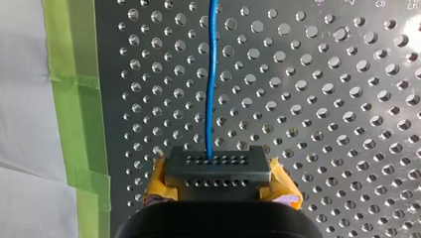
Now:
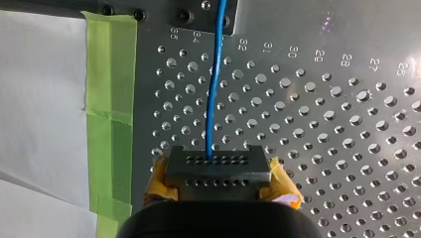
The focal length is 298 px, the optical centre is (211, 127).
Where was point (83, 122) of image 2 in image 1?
[49, 90]
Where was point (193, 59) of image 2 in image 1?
[156, 8]
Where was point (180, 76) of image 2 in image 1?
[144, 30]
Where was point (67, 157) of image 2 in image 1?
[37, 129]
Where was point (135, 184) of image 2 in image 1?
[111, 153]
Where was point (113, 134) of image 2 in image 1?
[81, 100]
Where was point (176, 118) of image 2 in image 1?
[145, 77]
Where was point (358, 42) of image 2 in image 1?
out of view
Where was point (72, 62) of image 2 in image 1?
[30, 24]
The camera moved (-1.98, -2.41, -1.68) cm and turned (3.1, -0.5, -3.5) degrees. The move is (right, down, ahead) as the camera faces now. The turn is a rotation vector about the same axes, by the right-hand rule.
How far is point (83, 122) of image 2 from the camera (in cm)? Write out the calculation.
Match in image 1: (49, 90)
Lens distortion: small
Without the rotation = (49, 90) rotated by (-3.1, 0.5, 3.5) degrees = (55, 97)
Parallax in x = 55 − 83 = -28 px
Pixels from centre = 55 − 211 = -156 px
Depth = (focal length × move right − pixels from centre × move ahead) ÷ parallax = (298 × (-1.98) − (-156) × (-1.68)) ÷ (-28) = (-590.04 − 262.08) ÷ (-28) = -852.12 ÷ (-28) = 30.4 cm
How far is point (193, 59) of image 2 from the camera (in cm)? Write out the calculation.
Match in image 1: (156, 8)
Lens distortion: small
Without the rotation = (156, 8) rotated by (-3.1, 0.5, 3.5) degrees = (166, 24)
Parallax in y = 24 − 59 = -35 px
Pixels from centre = 24 − 127 = -103 px
Depth = (focal length × move down − pixels from centre × move ahead) ÷ parallax = (298 × (-2.41) − (-103) × (-1.68)) ÷ (-35) = (-718.18 − 173.04) ÷ (-35) = -891.22 ÷ (-35) = 25.5 cm
